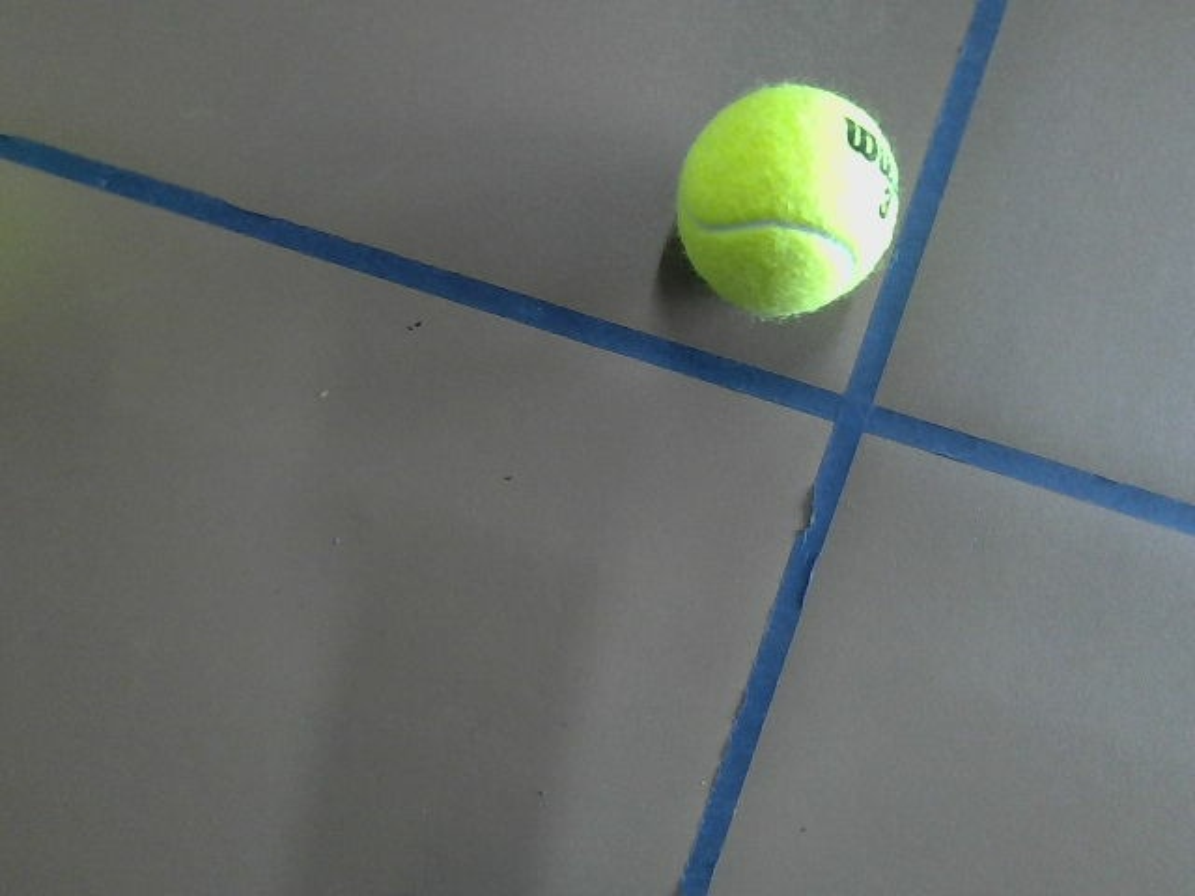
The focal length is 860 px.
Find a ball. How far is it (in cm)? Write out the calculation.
Location: (790, 185)
Edges: (787, 84), (787, 316)
Span in the image = 316 − 84 = 232 px
True span ≈ 6.7 cm
Distance = focal length × true span ÷ span in the image = 860 × 6.7 ÷ 232 = 24.8 cm
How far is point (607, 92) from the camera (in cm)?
31.0
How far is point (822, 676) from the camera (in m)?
0.31
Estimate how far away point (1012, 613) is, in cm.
30.3
